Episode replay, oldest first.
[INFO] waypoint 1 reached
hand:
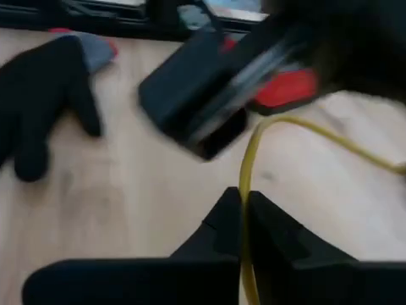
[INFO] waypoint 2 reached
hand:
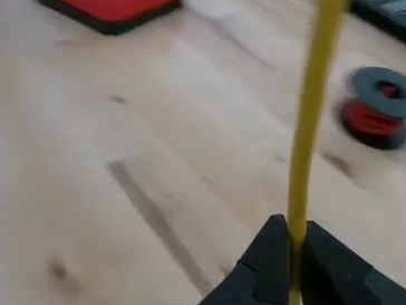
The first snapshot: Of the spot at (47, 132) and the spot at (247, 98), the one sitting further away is the spot at (47, 132).
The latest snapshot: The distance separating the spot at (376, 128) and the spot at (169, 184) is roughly 0.16 m.
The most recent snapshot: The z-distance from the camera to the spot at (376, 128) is 0.27 m.
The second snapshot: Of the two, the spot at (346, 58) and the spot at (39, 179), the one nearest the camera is the spot at (39, 179).
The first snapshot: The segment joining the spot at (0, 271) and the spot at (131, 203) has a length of 0.08 m.
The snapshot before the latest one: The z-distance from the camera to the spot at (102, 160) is 0.23 m.
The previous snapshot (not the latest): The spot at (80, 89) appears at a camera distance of 0.26 m.
